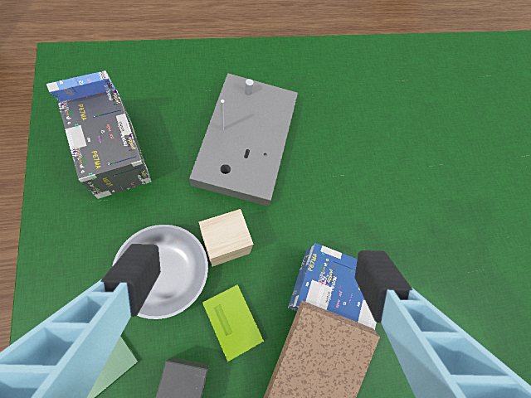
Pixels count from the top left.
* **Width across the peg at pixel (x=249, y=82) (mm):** 11 mm
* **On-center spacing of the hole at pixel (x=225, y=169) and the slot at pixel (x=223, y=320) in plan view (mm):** 188 mm
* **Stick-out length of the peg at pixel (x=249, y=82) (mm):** 22 mm
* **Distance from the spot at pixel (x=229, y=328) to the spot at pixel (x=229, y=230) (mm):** 115 mm
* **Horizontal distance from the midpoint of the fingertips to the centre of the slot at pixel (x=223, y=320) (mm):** 22 mm
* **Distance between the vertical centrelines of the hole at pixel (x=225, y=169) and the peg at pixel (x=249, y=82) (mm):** 131 mm
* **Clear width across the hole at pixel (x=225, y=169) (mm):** 14 mm
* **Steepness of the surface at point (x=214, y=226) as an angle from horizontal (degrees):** 0°
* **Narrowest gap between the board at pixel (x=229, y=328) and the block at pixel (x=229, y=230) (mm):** 32 mm
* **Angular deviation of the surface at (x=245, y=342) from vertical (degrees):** 90°
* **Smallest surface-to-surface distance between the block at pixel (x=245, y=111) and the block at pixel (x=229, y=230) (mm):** 33 mm
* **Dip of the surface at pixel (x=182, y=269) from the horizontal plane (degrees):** 1°
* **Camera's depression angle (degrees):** 68°
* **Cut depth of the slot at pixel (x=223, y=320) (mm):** 4 mm
